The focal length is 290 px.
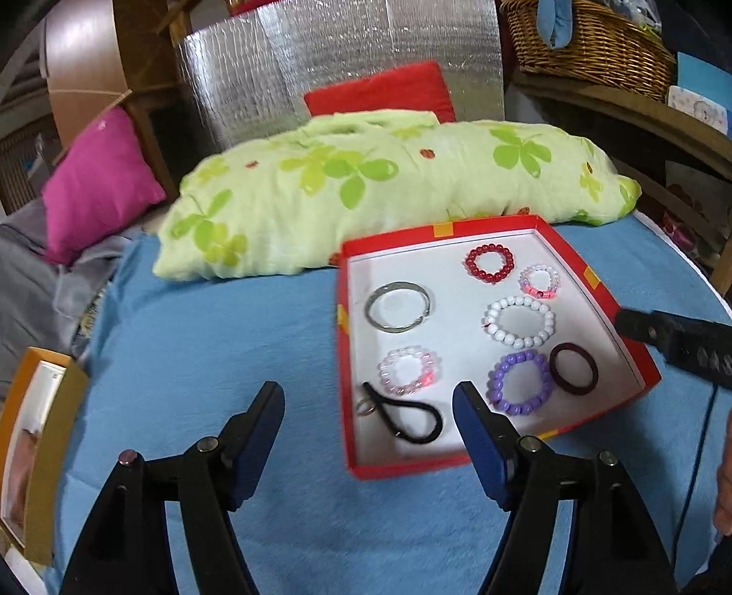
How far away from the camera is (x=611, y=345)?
0.668ft

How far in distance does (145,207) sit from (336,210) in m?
0.544

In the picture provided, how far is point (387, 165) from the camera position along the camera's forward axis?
318 mm

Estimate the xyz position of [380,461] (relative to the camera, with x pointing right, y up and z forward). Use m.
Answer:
(0.010, -0.114, 0.181)

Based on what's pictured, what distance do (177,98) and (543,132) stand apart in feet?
3.314

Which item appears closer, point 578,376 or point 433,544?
point 433,544

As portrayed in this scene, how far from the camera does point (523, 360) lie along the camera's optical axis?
0.704 ft

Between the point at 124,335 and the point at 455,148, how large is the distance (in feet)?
1.868

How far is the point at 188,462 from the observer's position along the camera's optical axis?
61 millimetres

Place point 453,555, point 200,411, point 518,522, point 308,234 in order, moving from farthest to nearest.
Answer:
point 308,234 → point 200,411 → point 453,555 → point 518,522

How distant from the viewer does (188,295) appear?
1.292 ft

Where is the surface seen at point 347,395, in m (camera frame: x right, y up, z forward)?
(-0.014, -0.073, 0.210)

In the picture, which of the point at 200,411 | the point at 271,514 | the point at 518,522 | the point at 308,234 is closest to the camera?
the point at 518,522

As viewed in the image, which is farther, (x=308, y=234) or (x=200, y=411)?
(x=308, y=234)

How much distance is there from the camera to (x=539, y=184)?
315 millimetres

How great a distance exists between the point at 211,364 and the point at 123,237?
1.683 ft

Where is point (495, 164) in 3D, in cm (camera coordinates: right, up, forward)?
(16.0, 16.7, 31.3)

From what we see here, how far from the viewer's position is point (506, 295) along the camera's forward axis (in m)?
0.274

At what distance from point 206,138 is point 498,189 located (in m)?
0.907

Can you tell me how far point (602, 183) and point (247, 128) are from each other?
95.1 cm

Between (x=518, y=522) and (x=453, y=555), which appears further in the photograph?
(x=453, y=555)

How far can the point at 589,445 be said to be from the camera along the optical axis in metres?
0.151

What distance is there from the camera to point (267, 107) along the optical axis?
741mm
